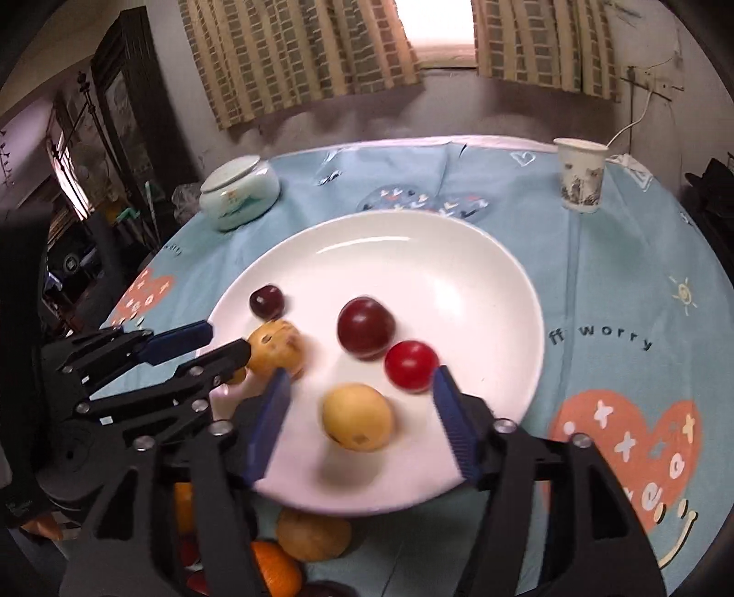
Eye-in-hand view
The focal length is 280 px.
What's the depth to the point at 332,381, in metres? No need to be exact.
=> That's 0.19m.
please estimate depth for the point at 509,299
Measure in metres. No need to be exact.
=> 0.18m from the camera.
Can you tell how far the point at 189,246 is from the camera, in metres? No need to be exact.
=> Depth: 0.40m.
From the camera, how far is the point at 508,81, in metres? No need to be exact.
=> 0.61m from the camera.
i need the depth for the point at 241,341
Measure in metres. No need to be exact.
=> Roughly 0.15m from the viewpoint.
